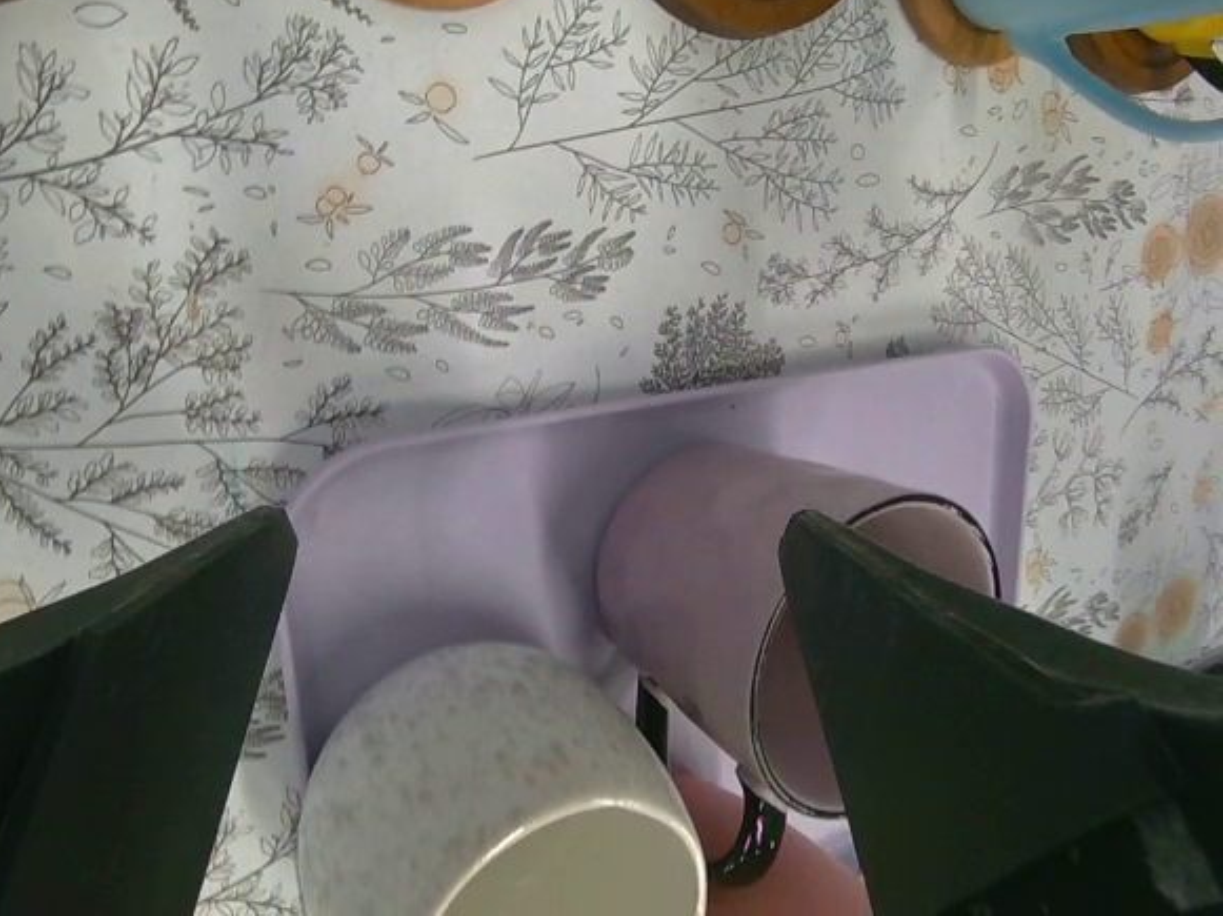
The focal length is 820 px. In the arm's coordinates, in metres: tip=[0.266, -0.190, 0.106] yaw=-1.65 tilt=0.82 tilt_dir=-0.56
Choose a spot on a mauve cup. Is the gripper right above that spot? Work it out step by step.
Mauve cup: at (687, 569)
Going straight down, the gripper lands at: (401, 444)
Error right in the image ≈ 0.069 m
Error up in the image ≈ -0.035 m
Image right, in the arm's axes = (cos(yaw), sin(yaw)) = (cos(-1.65), sin(-1.65)) = (-0.079, -0.997)
Image up, in the arm's axes = (-sin(yaw), cos(yaw)) = (0.997, -0.079)
Move = error right × image right + error up × image up = 0.069 × (-0.079, -0.997) + (-0.035) × (0.997, -0.079) = (-0.040, -0.066) m
Target = tip + move = (0.266, -0.190) + (-0.040, -0.066) = (0.226, -0.256) m
Distance to move = √((-0.040)² + (-0.066)²) = 0.077 m
Lined up (within 0.02 m)? 0.077 ≥ 0.02, so no
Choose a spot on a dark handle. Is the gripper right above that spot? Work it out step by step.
Dark handle: at (752, 853)
Going straight down, the gripper lands at: (401, 444)
Error right in the image ≈ 0.075 m
Error up in the image ≈ -0.106 m
Image right, in the arm's axes = (cos(yaw), sin(yaw)) = (cos(-1.65), sin(-1.65)) = (-0.079, -0.997)
Image up, in the arm's axes = (-sin(yaw), cos(yaw)) = (0.997, -0.079)
Move = error right × image right + error up × image up = 0.075 × (-0.079, -0.997) + (-0.106) × (0.997, -0.079) = (-0.112, -0.066) m
Target = tip + move = (0.266, -0.190) + (-0.112, -0.066) = (0.154, -0.256) m
Distance to move = √((-0.112)² + (-0.066)²) = 0.130 m
Lined up (within 0.02 m)? 0.130 ≥ 0.02, so no
